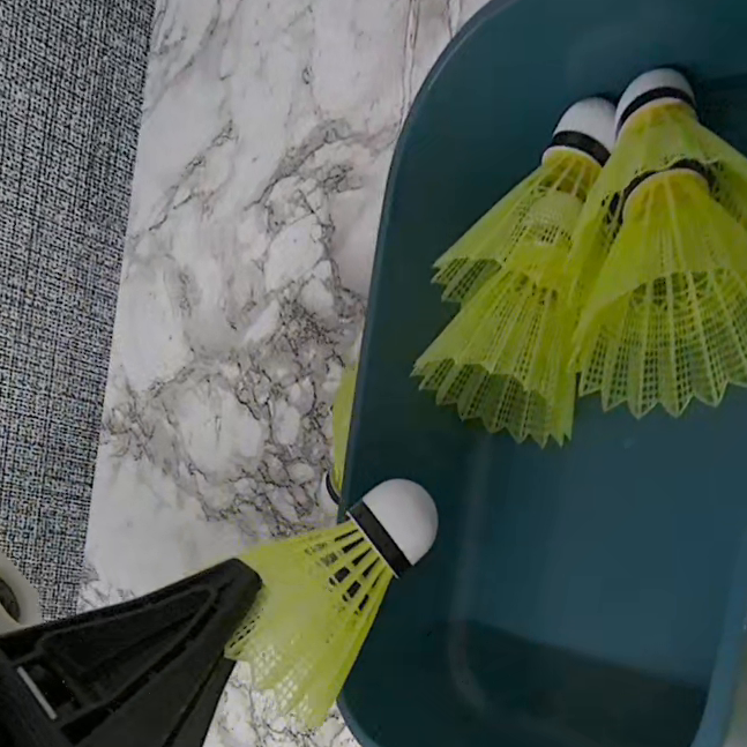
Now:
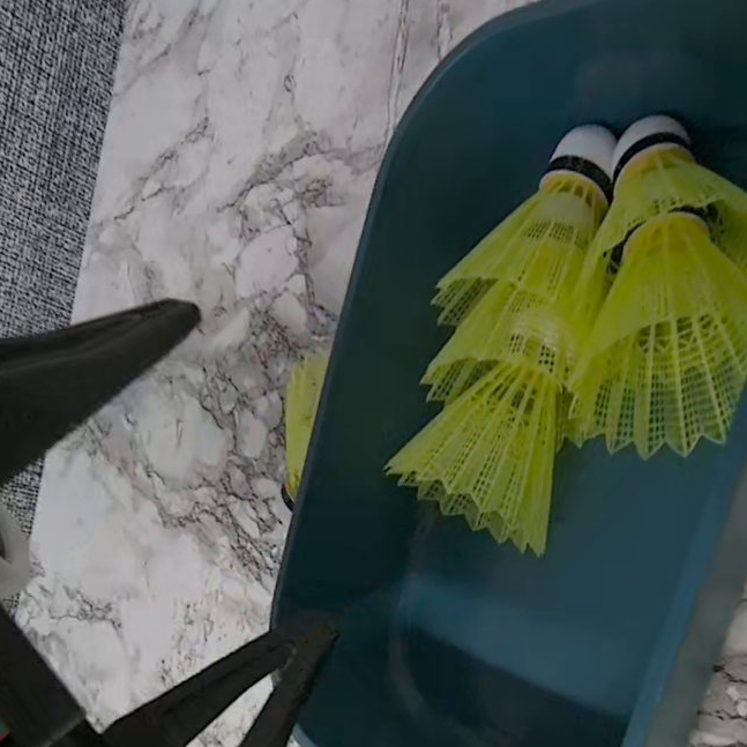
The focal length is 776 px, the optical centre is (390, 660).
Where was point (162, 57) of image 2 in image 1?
[187, 68]
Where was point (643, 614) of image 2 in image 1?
[677, 558]
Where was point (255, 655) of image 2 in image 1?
moved
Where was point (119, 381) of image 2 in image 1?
moved
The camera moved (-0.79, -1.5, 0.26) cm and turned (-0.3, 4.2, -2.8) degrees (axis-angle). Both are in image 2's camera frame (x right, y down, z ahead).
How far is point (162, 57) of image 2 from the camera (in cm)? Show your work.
In image 1: (187, 68)
Lens distortion: small, but non-square pixels can throw off triangulation
Depth by eye ≈ 56.2 cm
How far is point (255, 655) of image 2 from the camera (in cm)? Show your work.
In image 1: it moved, so can't triangulate
Depth by eye ≈ 24.6 cm
